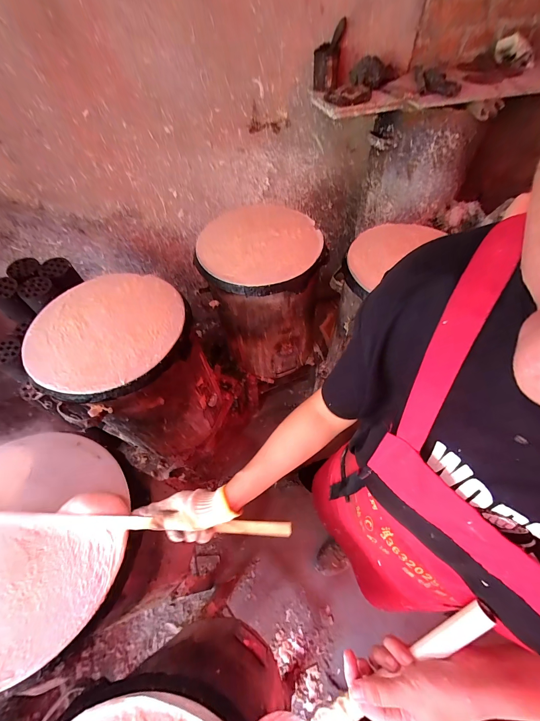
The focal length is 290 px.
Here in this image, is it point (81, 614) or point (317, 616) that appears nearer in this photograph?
point (81, 614)

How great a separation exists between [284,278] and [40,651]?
2.863ft

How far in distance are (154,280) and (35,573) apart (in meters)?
0.69

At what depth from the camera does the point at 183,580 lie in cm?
82.5

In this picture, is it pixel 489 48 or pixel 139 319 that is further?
pixel 489 48

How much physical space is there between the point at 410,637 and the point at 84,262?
212.1 centimetres

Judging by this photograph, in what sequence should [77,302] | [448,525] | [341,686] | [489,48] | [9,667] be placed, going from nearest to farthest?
1. [448,525]
2. [9,667]
3. [77,302]
4. [341,686]
5. [489,48]

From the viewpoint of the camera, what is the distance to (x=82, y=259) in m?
1.46

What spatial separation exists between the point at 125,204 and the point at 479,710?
1.62 m

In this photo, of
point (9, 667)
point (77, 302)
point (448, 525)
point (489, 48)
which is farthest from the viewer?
point (489, 48)

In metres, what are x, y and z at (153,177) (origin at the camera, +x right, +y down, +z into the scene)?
(-0.459, -0.713, 1.241)

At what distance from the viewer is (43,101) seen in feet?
3.19

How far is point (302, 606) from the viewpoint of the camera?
1053mm

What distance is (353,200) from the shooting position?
63.66 inches

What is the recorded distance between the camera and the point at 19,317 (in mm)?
1011

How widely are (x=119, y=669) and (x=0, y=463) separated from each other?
1.07 m

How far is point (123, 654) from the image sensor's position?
39.80 inches

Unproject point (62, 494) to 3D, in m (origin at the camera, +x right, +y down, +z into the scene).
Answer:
(-0.373, 0.244, 0.510)

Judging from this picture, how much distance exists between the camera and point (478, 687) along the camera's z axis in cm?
20.9

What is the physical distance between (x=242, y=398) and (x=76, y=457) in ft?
2.93

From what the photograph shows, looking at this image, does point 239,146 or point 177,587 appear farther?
point 239,146

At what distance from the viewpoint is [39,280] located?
1.00 meters

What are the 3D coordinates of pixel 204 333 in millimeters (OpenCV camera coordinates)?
(-408, -152, 1852)
